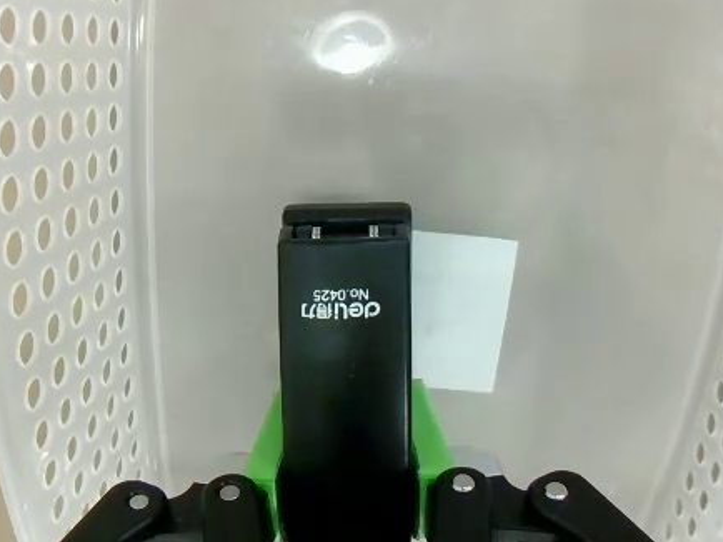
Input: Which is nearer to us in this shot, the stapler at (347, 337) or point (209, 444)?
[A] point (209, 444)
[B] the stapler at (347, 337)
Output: [B]
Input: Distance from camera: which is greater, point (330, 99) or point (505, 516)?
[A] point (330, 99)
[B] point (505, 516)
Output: [A]
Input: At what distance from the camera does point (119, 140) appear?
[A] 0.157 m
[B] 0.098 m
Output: [A]
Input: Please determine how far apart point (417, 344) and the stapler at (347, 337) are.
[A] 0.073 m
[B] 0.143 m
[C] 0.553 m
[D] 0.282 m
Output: [A]
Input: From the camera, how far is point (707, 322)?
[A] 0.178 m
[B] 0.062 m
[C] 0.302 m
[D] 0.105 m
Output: [A]
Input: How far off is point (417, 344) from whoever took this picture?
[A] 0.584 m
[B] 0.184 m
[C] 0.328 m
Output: [B]
